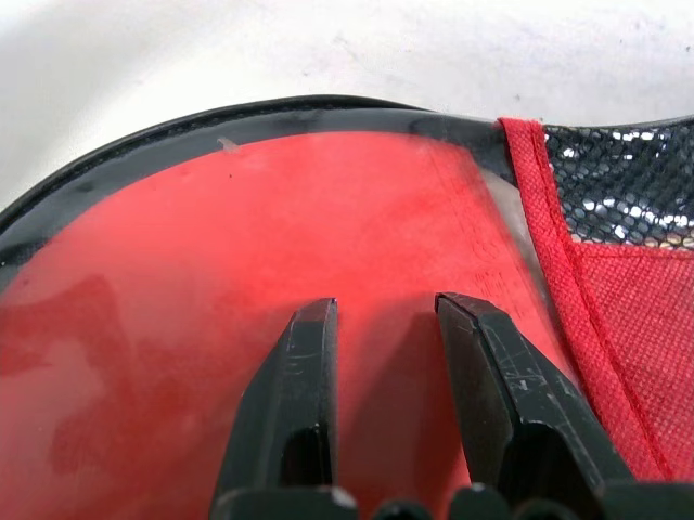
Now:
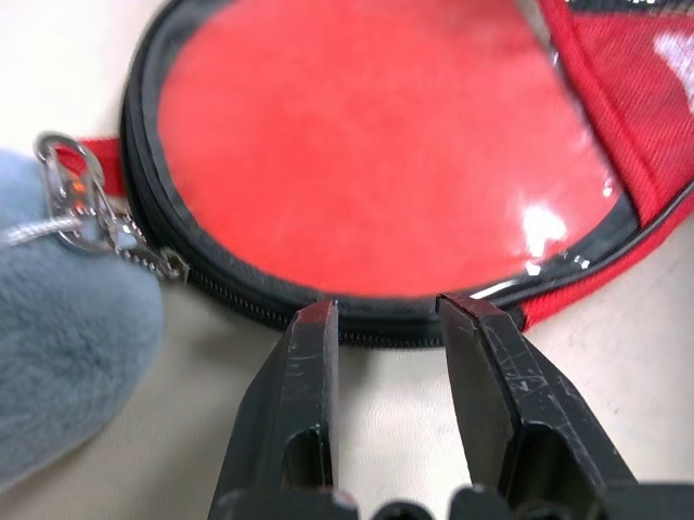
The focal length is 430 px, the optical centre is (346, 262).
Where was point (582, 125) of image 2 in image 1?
hidden
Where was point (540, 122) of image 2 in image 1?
hidden
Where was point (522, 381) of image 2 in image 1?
on the gripper
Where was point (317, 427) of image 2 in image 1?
on the gripper
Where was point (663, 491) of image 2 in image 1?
on the gripper
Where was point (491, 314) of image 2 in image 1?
on the gripper
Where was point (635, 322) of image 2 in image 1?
out of view
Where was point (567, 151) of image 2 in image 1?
hidden
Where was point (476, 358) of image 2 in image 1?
on the gripper
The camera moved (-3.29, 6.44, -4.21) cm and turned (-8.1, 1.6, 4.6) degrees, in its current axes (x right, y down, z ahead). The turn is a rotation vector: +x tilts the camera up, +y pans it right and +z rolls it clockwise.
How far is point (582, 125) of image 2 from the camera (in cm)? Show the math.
Match in image 1: hidden, so can't triangulate
Estimated depth ≈ 14.5 cm
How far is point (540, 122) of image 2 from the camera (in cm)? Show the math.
Match in image 1: hidden, so can't triangulate
Estimated depth ≈ 14.4 cm
